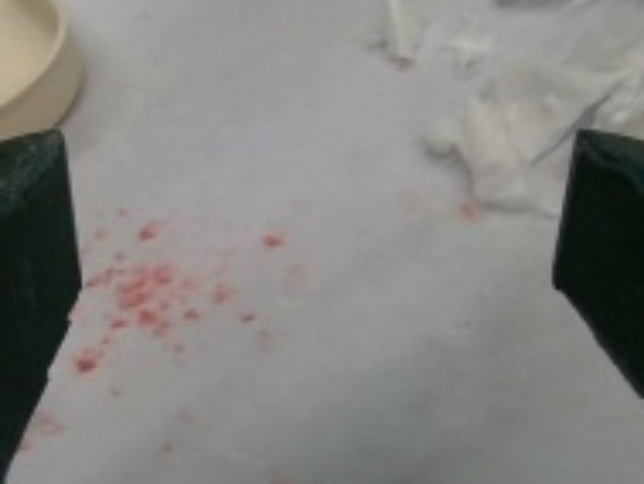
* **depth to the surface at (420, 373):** 0.152 meters
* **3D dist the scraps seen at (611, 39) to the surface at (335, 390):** 0.119 meters
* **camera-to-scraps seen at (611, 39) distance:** 0.196 meters
